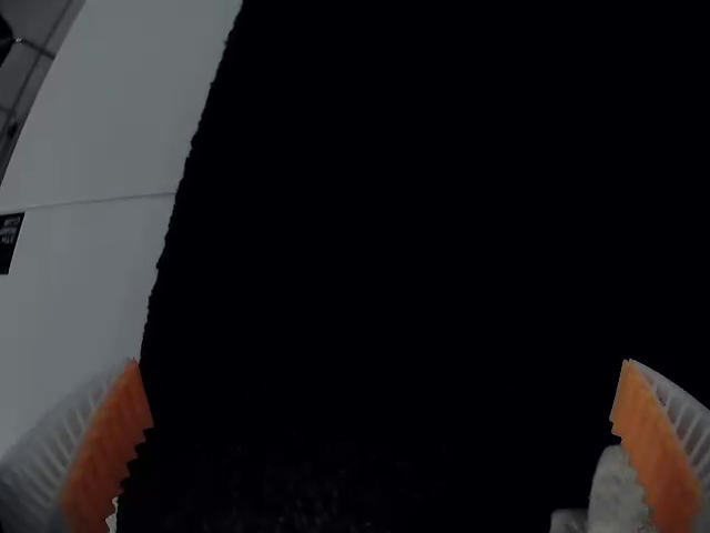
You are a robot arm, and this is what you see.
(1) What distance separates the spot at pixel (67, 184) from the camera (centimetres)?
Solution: About 36.4 centimetres.
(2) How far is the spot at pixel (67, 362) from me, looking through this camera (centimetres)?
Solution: About 31.2 centimetres.
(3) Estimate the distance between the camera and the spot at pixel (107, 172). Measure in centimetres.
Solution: About 35.8 centimetres.
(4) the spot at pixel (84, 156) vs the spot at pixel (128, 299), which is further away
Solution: The spot at pixel (84, 156).
